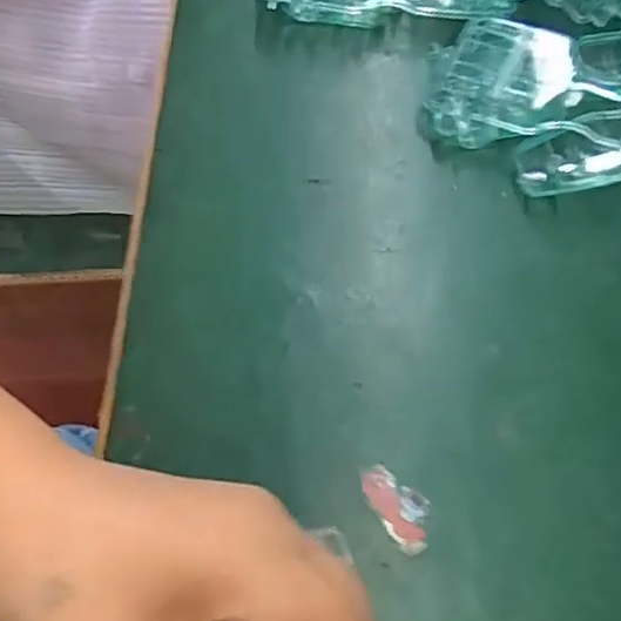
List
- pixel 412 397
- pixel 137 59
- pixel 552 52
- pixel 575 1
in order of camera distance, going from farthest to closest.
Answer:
pixel 137 59 → pixel 575 1 → pixel 552 52 → pixel 412 397

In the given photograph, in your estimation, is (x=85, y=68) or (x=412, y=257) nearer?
(x=412, y=257)

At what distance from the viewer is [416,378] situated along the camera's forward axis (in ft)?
0.975

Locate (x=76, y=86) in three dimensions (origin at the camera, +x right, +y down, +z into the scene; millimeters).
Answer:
(-192, -184, 581)

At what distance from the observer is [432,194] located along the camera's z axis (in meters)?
0.338

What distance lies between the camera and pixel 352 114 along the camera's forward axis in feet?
1.164

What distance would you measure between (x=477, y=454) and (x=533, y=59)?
18.7 centimetres

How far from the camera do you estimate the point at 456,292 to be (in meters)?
0.313

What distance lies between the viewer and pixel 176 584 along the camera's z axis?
0.173 m

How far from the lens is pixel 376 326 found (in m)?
0.306

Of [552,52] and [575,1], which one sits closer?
[552,52]

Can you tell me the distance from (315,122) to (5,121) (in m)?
0.394

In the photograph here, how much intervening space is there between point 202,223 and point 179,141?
51 millimetres

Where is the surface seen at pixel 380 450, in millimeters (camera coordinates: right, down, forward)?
(29, 58, 287)

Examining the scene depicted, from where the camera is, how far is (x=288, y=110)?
0.358m

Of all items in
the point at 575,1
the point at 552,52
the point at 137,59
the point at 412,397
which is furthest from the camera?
the point at 137,59

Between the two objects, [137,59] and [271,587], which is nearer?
[271,587]

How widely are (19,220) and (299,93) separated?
14.68 inches

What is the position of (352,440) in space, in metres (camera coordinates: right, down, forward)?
(0.018, 0.055, 0.288)

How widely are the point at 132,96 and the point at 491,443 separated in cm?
41.5

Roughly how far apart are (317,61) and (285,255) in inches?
4.84

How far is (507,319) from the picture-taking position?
0.309 metres

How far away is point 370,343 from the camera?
0.303 meters
